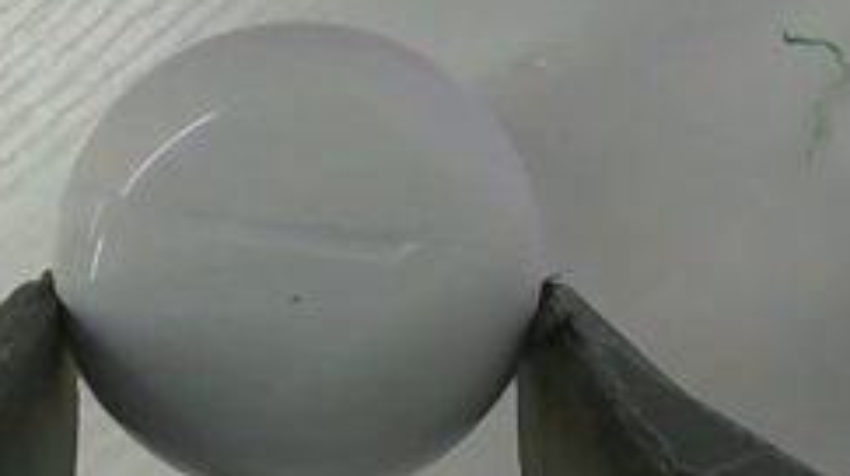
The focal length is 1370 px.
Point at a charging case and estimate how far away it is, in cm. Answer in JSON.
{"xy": [299, 257], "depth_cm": 13.0}
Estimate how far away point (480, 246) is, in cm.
13.1
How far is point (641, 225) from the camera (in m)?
0.192
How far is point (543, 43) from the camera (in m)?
0.194
